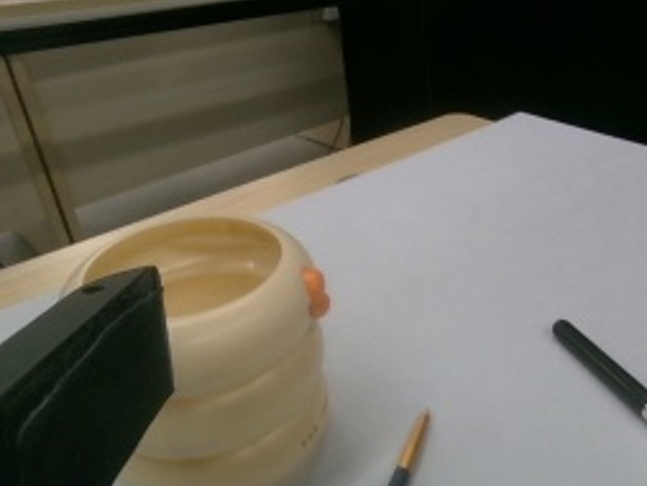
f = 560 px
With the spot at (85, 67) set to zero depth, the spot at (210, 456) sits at -1.2 m.
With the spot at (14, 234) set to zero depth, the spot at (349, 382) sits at -1.2 m.
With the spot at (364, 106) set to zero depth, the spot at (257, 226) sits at -1.3 m.
